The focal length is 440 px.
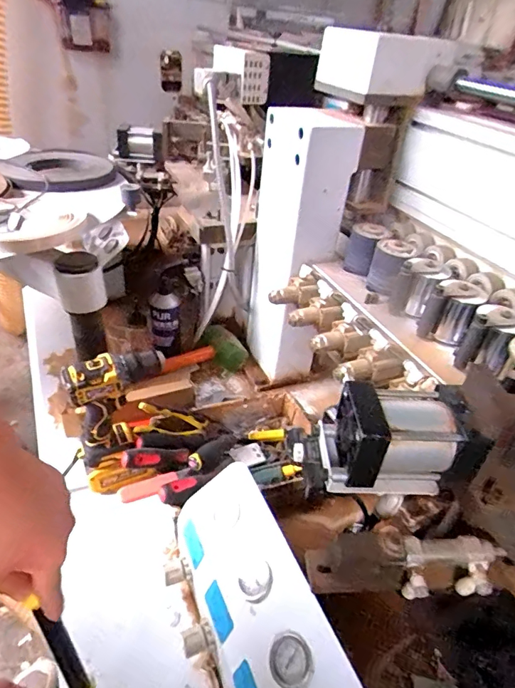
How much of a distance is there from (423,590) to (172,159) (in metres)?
1.195

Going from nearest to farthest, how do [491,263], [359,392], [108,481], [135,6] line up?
1. [359,392]
2. [491,263]
3. [108,481]
4. [135,6]

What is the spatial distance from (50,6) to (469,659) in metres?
1.855

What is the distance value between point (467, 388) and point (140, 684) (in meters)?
0.528

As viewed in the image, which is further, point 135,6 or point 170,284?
point 135,6

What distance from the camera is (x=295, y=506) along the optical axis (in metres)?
0.719

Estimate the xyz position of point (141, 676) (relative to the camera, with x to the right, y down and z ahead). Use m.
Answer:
(-0.145, 0.416, 0.551)

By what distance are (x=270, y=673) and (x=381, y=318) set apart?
47.6cm

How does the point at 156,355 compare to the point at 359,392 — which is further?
the point at 156,355

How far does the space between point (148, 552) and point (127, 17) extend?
1.786 m

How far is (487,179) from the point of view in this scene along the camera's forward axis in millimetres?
643

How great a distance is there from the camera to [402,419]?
414 mm

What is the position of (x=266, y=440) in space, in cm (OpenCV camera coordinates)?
(1.7, 18.1, 82.3)

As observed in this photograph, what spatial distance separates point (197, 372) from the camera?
1.007 m

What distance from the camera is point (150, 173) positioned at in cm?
121.7

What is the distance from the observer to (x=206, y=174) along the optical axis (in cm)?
103.8

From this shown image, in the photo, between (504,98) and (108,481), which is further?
(108,481)

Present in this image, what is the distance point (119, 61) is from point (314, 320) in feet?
4.769

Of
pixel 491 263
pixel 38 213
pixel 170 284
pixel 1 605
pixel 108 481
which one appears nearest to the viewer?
pixel 491 263

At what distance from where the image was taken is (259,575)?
514mm

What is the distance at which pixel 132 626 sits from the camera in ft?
1.949

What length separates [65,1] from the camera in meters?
1.264

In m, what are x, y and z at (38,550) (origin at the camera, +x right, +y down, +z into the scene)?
(-0.179, 0.168, 0.359)
